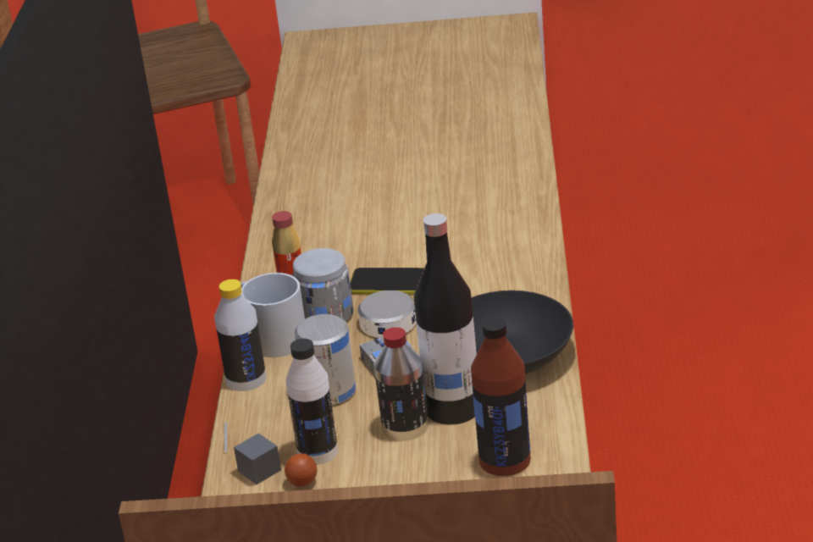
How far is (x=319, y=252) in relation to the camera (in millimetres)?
2605

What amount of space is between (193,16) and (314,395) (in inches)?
139.40

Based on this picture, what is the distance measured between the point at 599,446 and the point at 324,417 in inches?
53.58

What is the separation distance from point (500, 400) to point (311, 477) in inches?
10.68

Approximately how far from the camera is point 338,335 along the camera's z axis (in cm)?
239.0

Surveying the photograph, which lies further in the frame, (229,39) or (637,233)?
(229,39)

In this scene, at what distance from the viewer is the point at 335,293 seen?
8.441 feet

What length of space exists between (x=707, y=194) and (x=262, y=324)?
2.10 m

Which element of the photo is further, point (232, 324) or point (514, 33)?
point (514, 33)

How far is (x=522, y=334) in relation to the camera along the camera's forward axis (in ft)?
8.31

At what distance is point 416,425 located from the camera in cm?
234.9

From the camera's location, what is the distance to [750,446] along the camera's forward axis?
3.51 metres

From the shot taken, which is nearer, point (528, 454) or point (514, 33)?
point (528, 454)

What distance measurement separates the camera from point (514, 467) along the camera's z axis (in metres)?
2.27

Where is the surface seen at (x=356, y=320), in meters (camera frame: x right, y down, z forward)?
(-0.075, 0.074, 2.617)

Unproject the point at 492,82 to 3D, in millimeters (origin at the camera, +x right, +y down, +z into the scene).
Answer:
(160, -350, 3258)

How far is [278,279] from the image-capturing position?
2.58m

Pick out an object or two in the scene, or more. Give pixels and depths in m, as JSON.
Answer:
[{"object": "jar", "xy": [323, 283], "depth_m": 2.562}, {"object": "mug", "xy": [275, 310], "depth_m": 2.512}]
